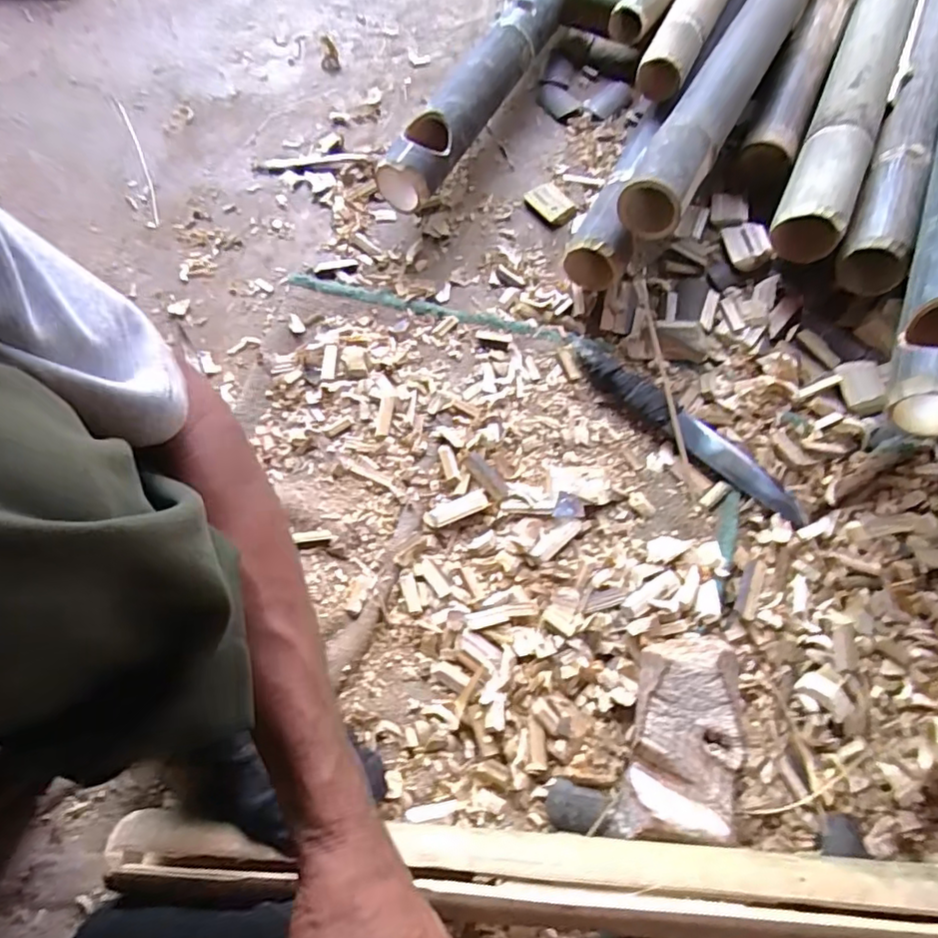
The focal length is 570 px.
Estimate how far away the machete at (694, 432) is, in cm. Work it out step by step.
Endpoints: (574, 348), (804, 524)
Real size ≈ 28.8 cm
Size in the image = √((804 - 574)² + (524 - 348)²) = 290 px
Distance = focal length · real size / size in the image = 570 · 28.8 / 290 = 56.6 cm
